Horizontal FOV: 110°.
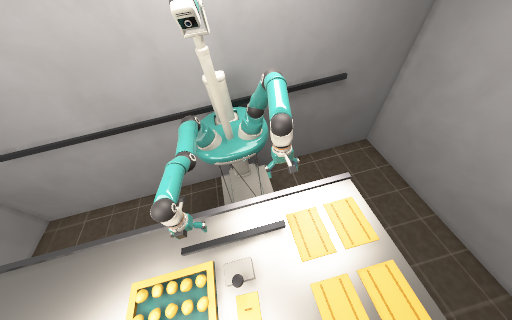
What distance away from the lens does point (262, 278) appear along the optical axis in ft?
2.494

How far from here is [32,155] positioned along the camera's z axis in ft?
4.641

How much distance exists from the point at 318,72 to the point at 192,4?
1121mm

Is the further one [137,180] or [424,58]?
[137,180]

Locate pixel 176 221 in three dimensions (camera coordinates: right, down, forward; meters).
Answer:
(-0.260, 0.201, 0.586)

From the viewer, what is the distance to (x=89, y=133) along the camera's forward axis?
1.386 meters

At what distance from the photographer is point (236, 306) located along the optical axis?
71.3cm

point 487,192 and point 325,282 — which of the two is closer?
point 325,282

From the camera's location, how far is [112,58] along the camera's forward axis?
42.08 inches

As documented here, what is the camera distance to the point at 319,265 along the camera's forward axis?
765mm

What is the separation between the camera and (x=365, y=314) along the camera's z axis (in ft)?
2.126

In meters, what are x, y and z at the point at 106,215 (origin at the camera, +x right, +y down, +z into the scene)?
(-1.688, 0.627, 2.025)

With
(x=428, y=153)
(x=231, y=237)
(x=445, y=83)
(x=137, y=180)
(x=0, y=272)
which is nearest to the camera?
(x=231, y=237)

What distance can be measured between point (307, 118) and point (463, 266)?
1679 millimetres

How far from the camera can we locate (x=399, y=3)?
1198mm

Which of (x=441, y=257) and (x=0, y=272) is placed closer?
(x=0, y=272)

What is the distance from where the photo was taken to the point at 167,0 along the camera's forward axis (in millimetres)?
938

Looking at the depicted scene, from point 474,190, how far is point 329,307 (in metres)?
1.478

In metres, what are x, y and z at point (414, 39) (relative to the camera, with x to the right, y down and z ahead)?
(1.249, -0.950, 1.414)

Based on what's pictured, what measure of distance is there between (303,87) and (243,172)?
94.8 cm

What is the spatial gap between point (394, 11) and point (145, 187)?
2.669m

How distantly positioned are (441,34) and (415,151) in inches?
36.00

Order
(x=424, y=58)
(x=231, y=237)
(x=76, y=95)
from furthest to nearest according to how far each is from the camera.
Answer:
(x=424, y=58) > (x=76, y=95) > (x=231, y=237)
